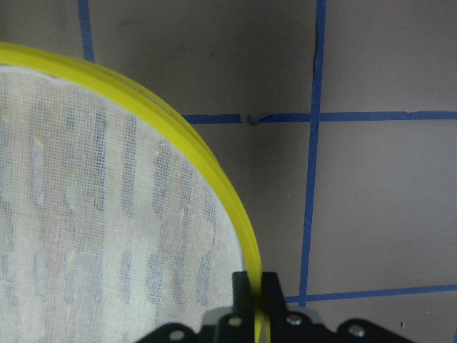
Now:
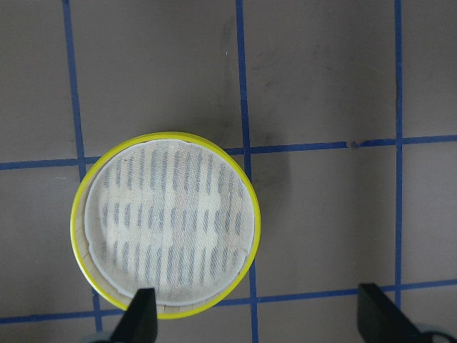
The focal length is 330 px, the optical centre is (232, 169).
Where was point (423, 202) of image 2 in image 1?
[342, 199]
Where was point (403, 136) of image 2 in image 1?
[321, 111]
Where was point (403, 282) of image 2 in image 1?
[308, 293]
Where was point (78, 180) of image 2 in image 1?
out of view
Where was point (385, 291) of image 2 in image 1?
[286, 303]
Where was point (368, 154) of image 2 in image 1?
[270, 133]
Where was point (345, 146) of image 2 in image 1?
[239, 120]
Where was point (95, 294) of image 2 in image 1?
out of view
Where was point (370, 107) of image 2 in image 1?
[277, 67]
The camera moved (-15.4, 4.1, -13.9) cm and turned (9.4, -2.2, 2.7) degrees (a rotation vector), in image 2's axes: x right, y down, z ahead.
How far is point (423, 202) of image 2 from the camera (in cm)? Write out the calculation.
Match in image 1: (342, 199)
Lens distortion: small
Without the rotation = (342, 199) rotated by (-9.4, 2.2, -2.7) degrees = (362, 250)
Parallax in x = 362 - 423 = -61 px
Pixels from centre = 362 - 232 = 130 px
Depth = (focal length × move right - pixels from centre × move ahead) / parallax = (330 × (-15.4) - 130 × (-13.9)) / (-61) = (-5082 - (-1807)) / (-61) = -3275 / (-61) = 53.7 cm
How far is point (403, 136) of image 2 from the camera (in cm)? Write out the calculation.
Match in image 1: (321, 111)
Lens distortion: small
Without the rotation = (321, 111) rotated by (-9.4, 2.2, -2.7) degrees = (332, 161)
Parallax in x = 332 - 403 = -71 px
Pixels from centre = 332 - 232 = 100 px
Depth = (focal length × move right - pixels from centre × move ahead) / parallax = (330 × (-15.4) - 100 × (-13.9)) / (-71) = (-5082 - (-1390)) / (-71) = -3692 / (-71) = 52.0 cm
